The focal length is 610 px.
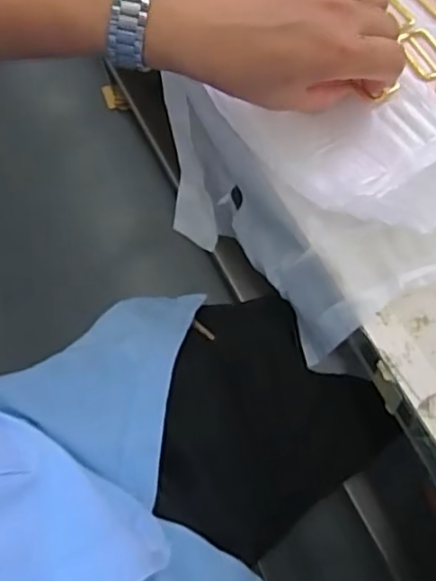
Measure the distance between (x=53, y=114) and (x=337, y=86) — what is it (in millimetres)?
1158

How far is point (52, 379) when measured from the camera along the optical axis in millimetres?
462

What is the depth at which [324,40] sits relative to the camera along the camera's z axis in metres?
0.344

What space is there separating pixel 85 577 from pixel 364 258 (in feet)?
0.723

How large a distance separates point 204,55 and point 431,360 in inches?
8.87

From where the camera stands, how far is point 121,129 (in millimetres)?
1429

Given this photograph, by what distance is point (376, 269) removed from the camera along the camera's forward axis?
0.369 meters

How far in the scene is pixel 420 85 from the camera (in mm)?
425

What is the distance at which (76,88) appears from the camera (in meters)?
1.378

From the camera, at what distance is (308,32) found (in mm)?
343

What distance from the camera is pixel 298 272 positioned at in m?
0.402

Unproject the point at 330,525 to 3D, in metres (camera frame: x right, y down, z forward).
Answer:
(0.147, 0.300, 0.824)

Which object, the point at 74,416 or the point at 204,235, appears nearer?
the point at 74,416

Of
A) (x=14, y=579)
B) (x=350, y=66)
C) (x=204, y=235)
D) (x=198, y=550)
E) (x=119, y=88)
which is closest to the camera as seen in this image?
(x=14, y=579)

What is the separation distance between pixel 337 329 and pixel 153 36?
0.682 ft

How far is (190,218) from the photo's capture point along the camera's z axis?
56.7 centimetres

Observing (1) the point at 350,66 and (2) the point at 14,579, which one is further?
(1) the point at 350,66

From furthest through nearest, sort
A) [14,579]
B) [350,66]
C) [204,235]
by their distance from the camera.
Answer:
[204,235] > [350,66] > [14,579]

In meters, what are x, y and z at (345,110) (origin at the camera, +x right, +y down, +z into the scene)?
(0.090, -0.128, 0.418)

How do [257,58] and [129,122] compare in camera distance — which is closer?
[257,58]

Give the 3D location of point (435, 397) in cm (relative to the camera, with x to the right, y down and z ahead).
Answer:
(12.5, 6.1, 35.0)

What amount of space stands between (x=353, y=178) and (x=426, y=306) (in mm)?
92

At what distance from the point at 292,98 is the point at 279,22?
58 mm
